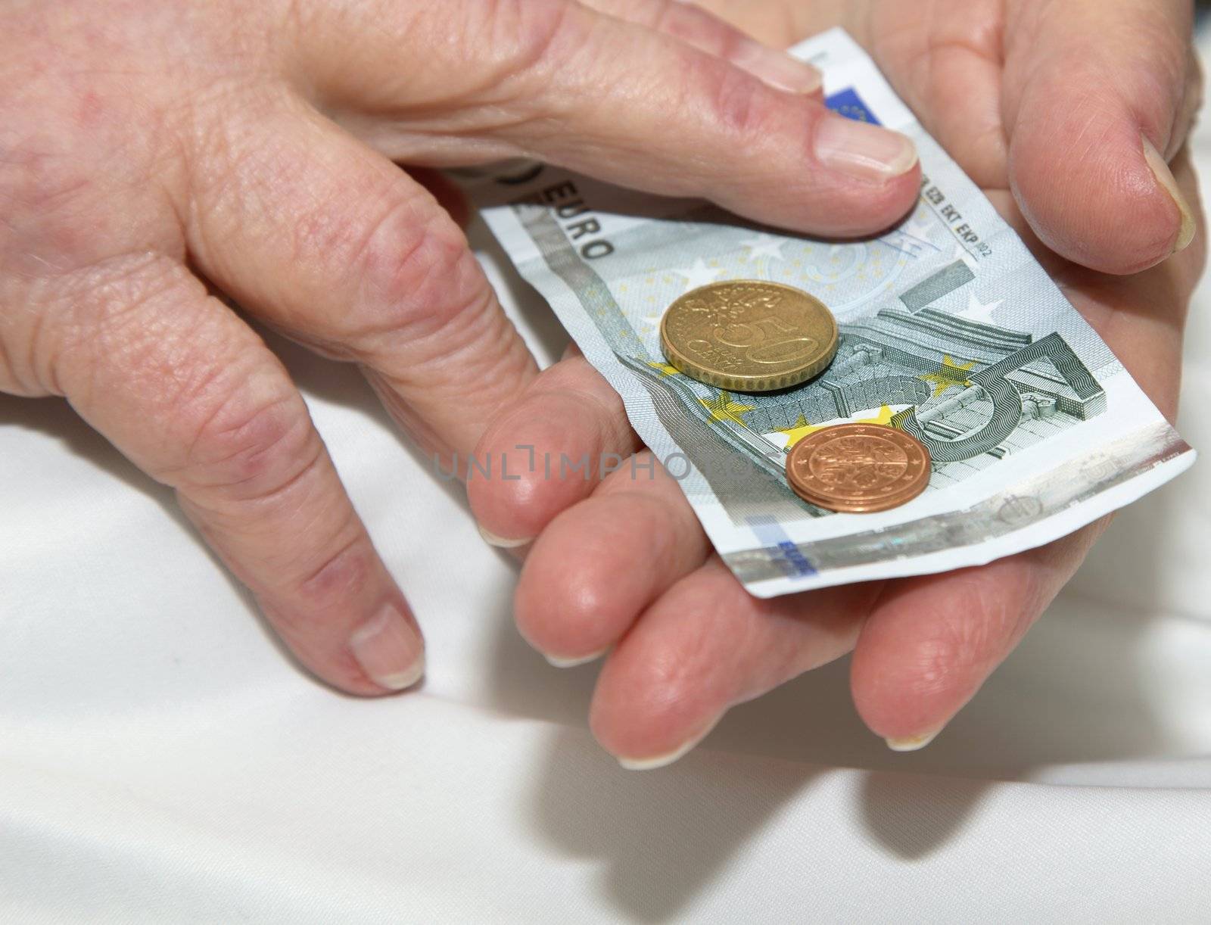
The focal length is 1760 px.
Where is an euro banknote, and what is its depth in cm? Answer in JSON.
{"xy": [890, 362], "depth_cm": 24.5}
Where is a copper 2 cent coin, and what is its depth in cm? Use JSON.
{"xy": [857, 468], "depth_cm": 22.2}
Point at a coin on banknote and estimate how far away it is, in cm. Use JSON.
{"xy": [748, 335], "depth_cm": 24.6}
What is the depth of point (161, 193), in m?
0.237
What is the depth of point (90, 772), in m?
0.233
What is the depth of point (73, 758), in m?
0.235
